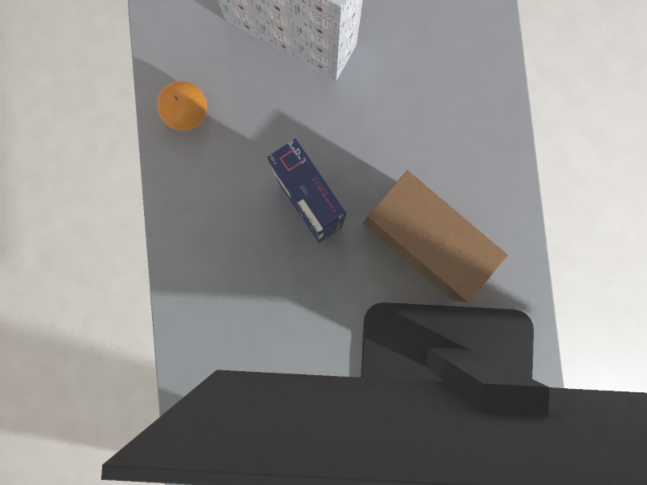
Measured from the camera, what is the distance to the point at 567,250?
171.0 centimetres

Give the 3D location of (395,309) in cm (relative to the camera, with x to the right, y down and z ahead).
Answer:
(9.2, 8.6, 76.8)

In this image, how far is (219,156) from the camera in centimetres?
79.1

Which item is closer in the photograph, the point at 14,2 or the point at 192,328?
the point at 192,328

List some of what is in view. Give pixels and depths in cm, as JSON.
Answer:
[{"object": "monitor", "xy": [399, 417], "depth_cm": 47.1}]

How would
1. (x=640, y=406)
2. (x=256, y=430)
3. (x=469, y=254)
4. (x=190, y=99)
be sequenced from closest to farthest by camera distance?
(x=256, y=430), (x=640, y=406), (x=469, y=254), (x=190, y=99)

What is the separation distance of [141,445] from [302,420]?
127 mm

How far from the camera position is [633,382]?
66.35 inches

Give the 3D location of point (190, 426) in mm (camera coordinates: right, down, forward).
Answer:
(-92, 127, 410)

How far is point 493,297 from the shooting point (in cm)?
77.9

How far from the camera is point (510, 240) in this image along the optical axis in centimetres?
78.4

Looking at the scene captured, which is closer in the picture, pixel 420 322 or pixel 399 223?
pixel 399 223

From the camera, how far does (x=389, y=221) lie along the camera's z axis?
2.286ft

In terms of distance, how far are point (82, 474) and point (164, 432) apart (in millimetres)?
1494

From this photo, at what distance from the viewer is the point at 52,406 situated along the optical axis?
1681mm

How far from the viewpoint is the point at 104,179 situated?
172.3 centimetres

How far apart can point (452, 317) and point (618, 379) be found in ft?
3.852

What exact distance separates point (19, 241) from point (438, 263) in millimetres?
1433
